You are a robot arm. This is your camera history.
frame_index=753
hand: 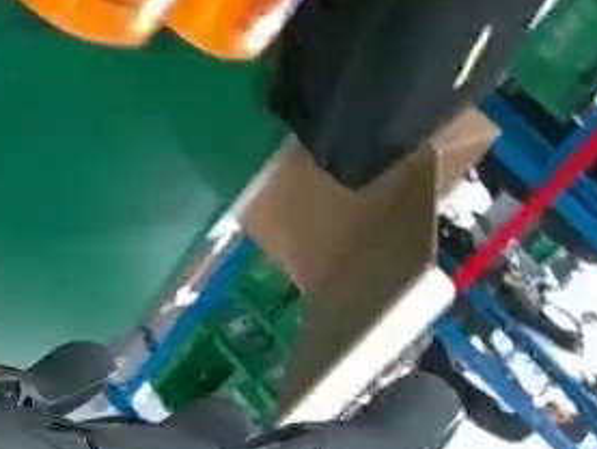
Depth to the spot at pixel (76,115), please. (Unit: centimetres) 58.0
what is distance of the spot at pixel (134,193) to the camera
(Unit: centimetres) 73.5
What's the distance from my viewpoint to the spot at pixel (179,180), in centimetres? 78.8
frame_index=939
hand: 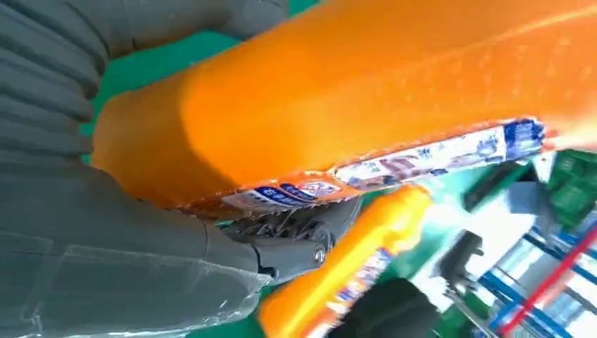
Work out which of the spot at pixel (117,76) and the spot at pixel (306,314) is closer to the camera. spot at pixel (117,76)
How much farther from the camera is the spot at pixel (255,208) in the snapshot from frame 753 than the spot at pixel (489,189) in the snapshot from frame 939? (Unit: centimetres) 39.7
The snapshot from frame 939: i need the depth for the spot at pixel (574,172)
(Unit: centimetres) 228.7
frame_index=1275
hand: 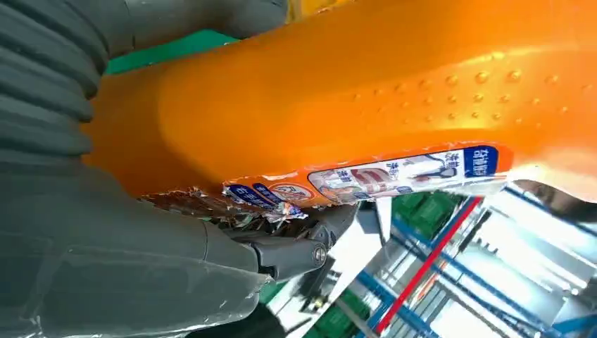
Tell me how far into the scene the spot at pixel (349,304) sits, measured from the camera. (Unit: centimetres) 256.6
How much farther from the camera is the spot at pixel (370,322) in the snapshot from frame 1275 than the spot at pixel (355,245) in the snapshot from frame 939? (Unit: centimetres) 211.3
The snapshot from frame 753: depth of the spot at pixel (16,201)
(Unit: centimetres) 60.2
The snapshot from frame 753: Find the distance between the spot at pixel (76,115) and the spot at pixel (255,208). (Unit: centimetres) 45.3
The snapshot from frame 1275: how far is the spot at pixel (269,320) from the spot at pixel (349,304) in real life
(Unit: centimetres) 214.1
